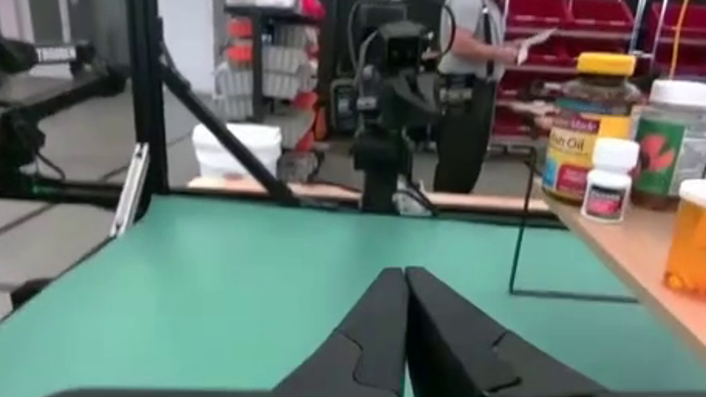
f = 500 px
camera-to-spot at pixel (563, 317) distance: 55.8 centimeters
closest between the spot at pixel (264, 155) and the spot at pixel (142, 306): the spot at pixel (142, 306)
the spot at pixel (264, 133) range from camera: 239.6 centimeters
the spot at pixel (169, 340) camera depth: 48.0 centimeters
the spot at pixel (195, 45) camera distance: 460.7 centimeters
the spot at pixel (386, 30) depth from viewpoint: 58.9 centimeters
